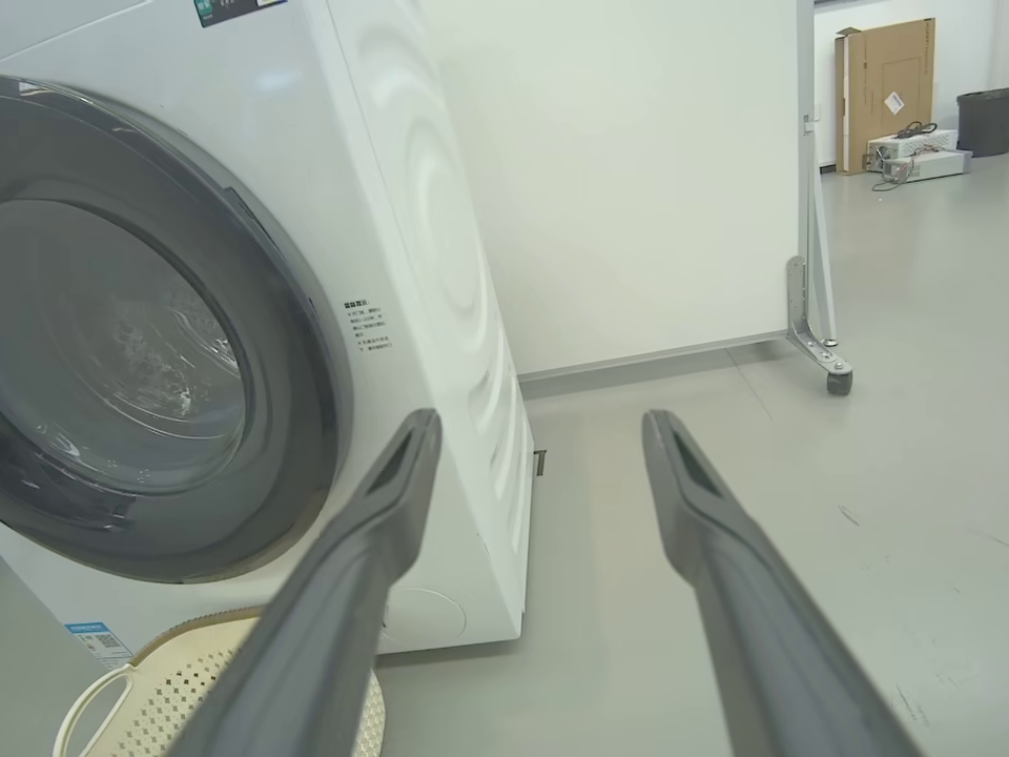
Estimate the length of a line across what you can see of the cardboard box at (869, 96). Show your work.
Real size ≈ 52.6 cm
Opposite edges: (836, 96), (931, 96)
Size in the image = 931 - 836 = 95 px
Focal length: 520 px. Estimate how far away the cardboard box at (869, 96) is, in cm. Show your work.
Depth = focal length * real size / size in the image = 520 * 52.6 / 95 = 287.9 cm
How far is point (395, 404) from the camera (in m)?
0.456
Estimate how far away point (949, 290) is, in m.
1.220
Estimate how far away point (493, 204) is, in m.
0.971
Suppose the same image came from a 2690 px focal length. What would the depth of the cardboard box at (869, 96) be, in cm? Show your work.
Depth = focal length * real size / size in the image = 2690 * 52.6 / 95 = 1489.4 cm
